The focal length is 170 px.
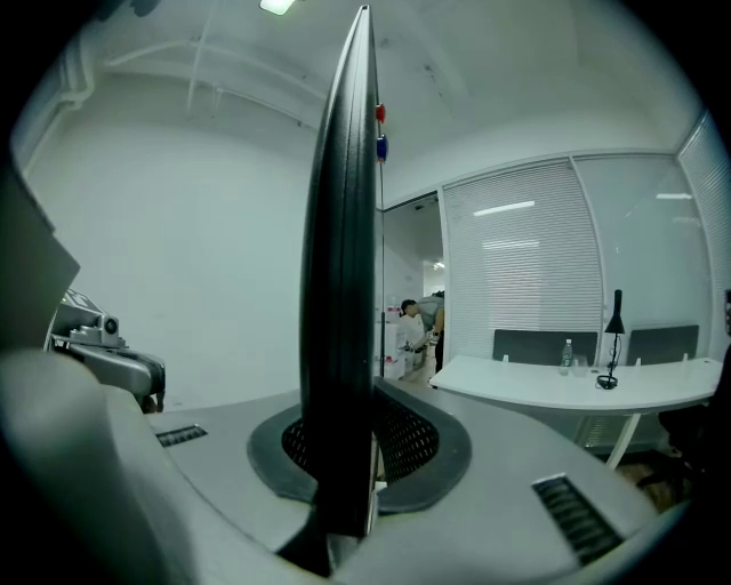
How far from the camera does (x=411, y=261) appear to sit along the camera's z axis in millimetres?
2624

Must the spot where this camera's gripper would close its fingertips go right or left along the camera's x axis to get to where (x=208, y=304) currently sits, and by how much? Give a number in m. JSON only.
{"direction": "left", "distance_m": 1.114}

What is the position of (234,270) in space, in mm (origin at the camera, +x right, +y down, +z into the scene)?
(-992, -161, 1109)

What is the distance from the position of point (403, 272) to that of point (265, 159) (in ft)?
7.019

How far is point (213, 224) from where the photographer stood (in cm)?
99.1

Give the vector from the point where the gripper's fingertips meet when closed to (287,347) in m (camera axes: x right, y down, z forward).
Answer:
(-0.671, 0.425, 1.251)

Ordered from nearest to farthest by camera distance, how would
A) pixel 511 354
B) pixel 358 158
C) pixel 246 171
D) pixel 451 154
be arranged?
pixel 358 158 < pixel 511 354 < pixel 246 171 < pixel 451 154

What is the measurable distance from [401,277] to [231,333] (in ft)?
6.817

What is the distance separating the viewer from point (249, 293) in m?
1.181

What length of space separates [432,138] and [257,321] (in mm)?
2444

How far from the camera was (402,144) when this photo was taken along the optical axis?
1675 mm

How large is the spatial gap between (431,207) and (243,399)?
3516mm

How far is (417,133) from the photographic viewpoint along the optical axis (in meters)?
1.544

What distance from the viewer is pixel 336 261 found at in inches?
2.52

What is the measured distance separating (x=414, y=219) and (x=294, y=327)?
92.25 inches

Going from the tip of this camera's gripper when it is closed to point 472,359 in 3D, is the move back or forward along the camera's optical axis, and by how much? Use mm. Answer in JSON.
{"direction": "forward", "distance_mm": 996}

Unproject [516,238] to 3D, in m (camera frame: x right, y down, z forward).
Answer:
(1.091, -0.390, 1.001)

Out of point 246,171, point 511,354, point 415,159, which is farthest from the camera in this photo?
point 415,159

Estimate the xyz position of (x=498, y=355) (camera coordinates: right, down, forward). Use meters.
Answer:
(0.939, 0.460, 1.022)

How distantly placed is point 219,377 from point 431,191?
2.365 meters

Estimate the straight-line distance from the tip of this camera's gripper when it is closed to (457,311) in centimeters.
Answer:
137.0

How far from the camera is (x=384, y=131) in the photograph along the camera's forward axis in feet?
6.081

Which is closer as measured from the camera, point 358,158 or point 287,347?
point 358,158

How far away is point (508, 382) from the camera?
72.2 centimetres

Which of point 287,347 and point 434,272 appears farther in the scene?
point 434,272

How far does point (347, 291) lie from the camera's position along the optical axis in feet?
0.214

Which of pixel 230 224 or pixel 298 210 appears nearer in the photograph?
pixel 230 224
